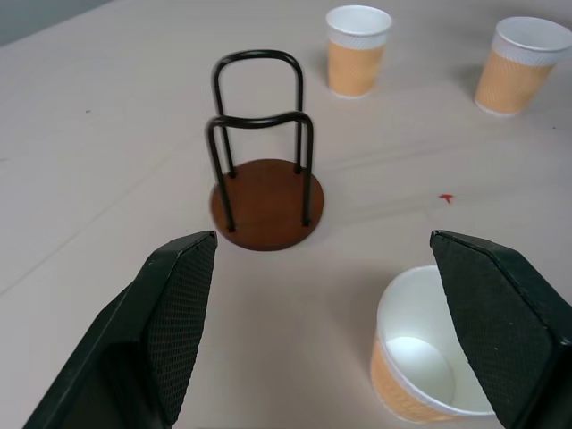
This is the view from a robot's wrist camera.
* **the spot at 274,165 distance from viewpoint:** 36 centimetres
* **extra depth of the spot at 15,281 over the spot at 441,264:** 20 centimetres
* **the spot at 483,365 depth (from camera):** 8 centimetres
